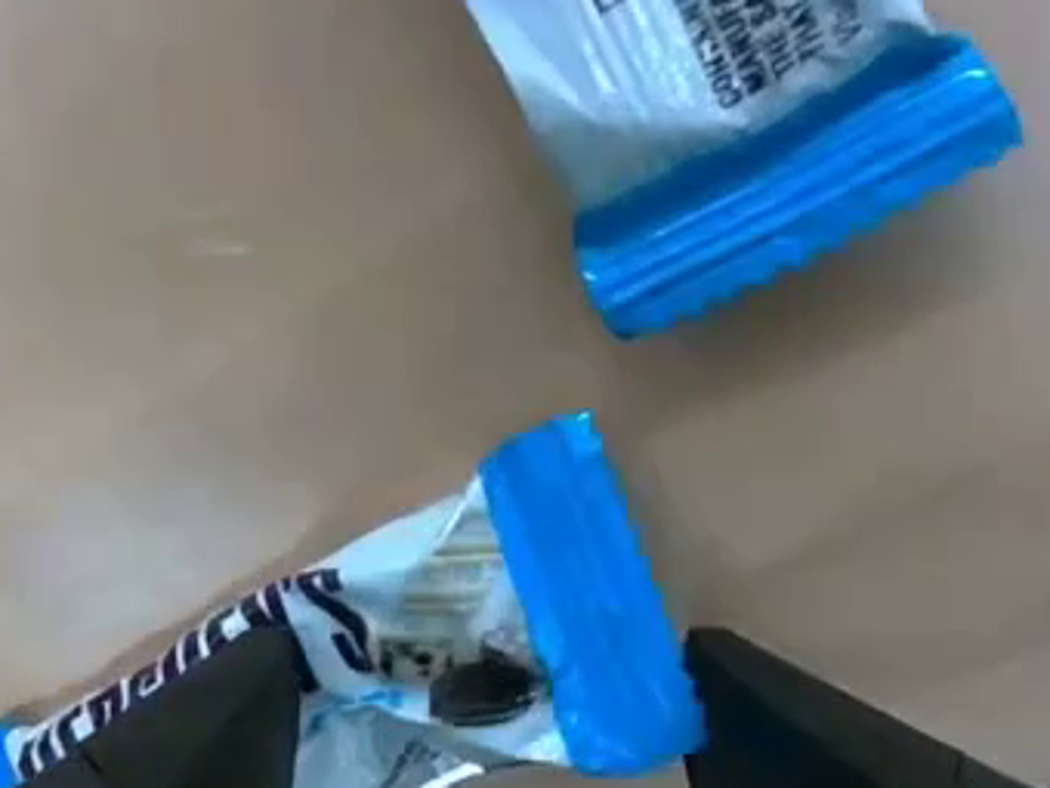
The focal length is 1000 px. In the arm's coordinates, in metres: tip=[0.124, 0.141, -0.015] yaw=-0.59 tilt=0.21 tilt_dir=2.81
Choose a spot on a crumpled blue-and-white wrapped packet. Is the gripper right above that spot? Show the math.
Crumpled blue-and-white wrapped packet: at (341, 665)
Spot straight below the gripper: (503, 677)
Offset right in the image ≈ -0.016 m
Offset up in the image ≈ 0.004 m
Image right, in the arm's axes = (cos(yaw), sin(yaw)) = (cos(-0.59), sin(-0.59)) = (0.831, -0.556)
Image up, in the arm's axes = (-sin(yaw), cos(yaw)) = (0.556, 0.831)
Move = offset right * image right + offset up * image up = -0.016 * (0.831, -0.556) + 0.004 * (0.556, 0.831) = (-0.011, 0.012) m
Target = tip + move = (0.124, 0.141) + (-0.011, 0.012) = (0.113, 0.153) m
Distance to move = sqrt((-0.011)^2 + 0.012^2) = 0.016 m
Lined up (within 0.02 m)? 0.016 < 0.02, so yes
